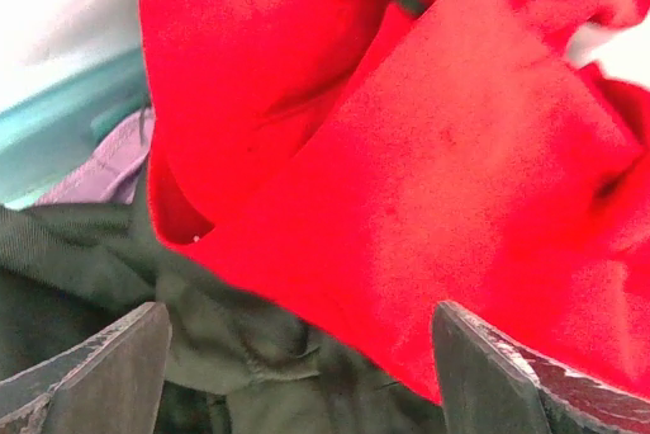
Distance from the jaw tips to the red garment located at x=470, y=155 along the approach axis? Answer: Depth-wise, along the approach, the red garment located at x=470, y=155 lies in front of the fingers by 87 mm.
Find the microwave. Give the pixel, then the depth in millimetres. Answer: I don't see any microwave in this image.
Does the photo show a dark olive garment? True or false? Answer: true
